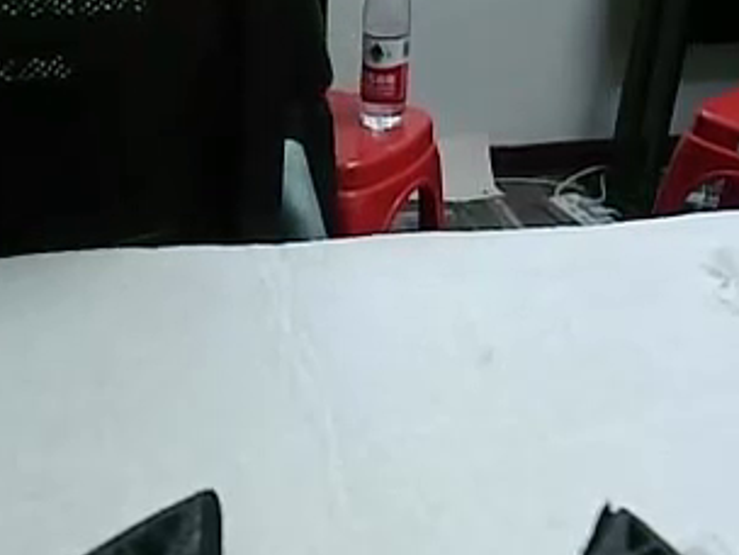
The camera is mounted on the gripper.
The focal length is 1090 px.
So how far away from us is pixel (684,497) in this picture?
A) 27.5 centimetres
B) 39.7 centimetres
B) 39.7 centimetres

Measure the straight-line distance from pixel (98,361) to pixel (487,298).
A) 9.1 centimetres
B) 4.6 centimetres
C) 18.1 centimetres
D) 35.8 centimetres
C) 18.1 centimetres

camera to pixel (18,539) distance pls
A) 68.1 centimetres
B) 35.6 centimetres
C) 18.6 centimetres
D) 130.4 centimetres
B) 35.6 centimetres

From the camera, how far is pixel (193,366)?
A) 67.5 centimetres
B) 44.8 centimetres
B) 44.8 centimetres

